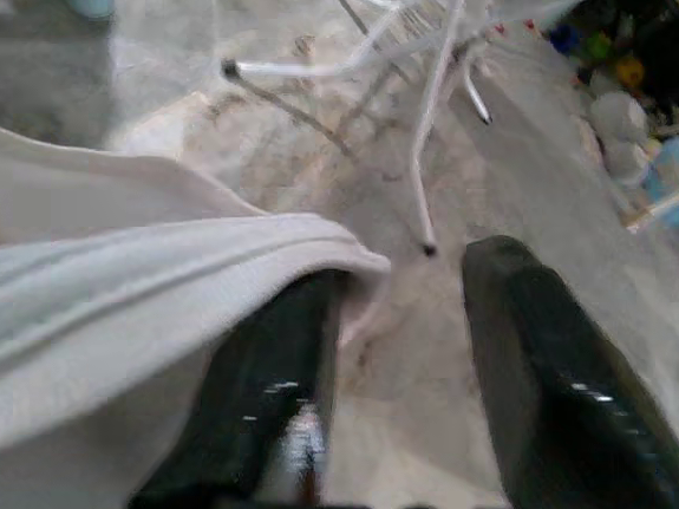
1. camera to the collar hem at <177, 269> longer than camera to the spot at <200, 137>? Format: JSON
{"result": false}
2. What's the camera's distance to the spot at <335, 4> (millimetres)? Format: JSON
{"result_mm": 1194}
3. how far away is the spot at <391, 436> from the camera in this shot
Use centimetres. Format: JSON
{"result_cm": 87}
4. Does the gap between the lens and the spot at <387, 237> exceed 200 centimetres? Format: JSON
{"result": false}
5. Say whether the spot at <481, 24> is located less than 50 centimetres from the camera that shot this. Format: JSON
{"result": false}
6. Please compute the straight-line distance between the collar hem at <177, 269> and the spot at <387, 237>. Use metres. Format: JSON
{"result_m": 0.96}
